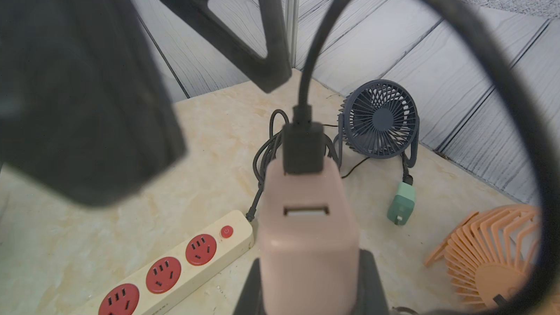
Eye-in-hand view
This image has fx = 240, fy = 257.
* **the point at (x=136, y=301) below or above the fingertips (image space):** Below.
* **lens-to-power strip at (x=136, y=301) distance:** 242 mm.
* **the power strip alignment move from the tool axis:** 153 mm to the left, 171 mm down.
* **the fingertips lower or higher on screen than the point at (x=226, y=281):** Higher.
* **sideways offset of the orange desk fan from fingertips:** 201 mm to the right.
